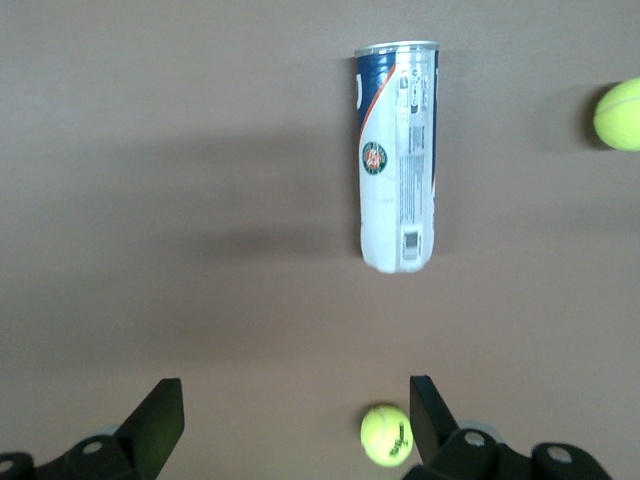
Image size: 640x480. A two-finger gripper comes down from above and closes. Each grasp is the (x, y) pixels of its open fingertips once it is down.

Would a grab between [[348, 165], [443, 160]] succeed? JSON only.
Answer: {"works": true}

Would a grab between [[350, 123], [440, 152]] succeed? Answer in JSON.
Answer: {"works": true}

